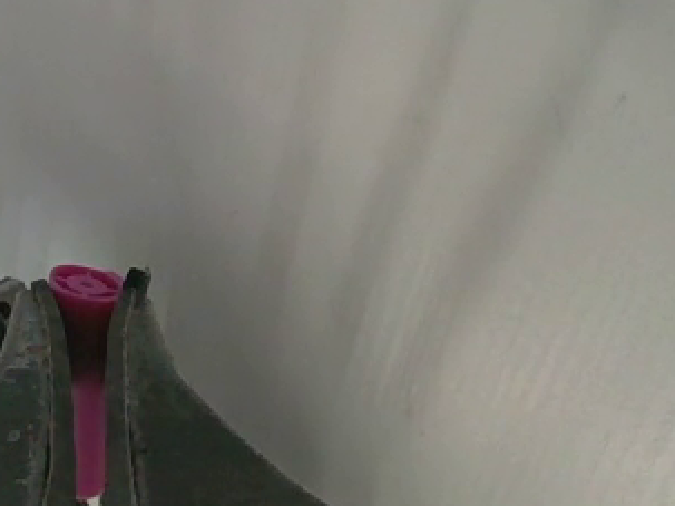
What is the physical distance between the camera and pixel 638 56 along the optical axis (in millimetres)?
175

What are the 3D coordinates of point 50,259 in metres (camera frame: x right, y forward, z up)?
(-0.110, 0.359, -0.003)

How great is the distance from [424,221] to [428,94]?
0.088 ft

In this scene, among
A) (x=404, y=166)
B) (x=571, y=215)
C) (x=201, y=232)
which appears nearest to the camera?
(x=571, y=215)

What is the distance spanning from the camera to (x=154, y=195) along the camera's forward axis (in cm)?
29.6

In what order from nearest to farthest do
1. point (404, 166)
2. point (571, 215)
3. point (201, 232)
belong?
point (571, 215)
point (404, 166)
point (201, 232)

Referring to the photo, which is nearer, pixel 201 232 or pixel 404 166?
pixel 404 166

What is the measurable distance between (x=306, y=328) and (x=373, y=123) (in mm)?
58

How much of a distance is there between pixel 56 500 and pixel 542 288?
136 mm

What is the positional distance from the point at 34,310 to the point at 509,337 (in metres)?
0.105

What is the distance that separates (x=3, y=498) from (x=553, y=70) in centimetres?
14.1

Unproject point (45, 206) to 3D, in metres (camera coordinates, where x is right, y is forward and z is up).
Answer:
(-0.111, 0.356, 0.018)

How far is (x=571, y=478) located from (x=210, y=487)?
0.131 metres

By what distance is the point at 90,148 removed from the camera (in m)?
0.325

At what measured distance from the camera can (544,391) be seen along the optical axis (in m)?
0.198

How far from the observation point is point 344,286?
0.776ft

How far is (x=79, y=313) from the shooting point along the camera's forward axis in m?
0.128

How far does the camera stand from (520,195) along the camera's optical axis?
7.71 inches

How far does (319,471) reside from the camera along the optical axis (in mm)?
253

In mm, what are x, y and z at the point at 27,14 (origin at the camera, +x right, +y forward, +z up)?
(-117, 350, 92)

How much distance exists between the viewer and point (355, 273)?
0.232m

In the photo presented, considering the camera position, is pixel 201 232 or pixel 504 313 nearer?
pixel 504 313
